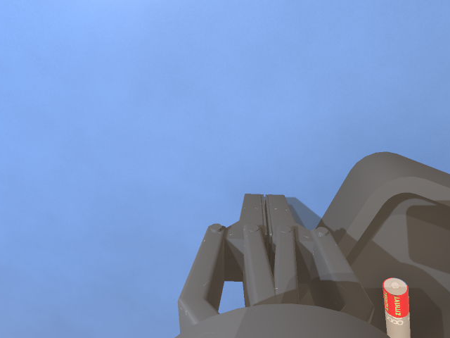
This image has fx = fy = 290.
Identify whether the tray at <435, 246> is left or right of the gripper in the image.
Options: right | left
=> right
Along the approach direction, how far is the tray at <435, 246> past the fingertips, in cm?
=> 0.9 centimetres
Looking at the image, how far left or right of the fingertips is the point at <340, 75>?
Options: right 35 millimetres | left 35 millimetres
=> right 35 millimetres
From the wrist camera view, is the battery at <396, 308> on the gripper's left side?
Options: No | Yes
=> No
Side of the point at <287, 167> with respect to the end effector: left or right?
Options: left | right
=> right
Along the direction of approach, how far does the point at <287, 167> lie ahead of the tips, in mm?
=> 12 millimetres
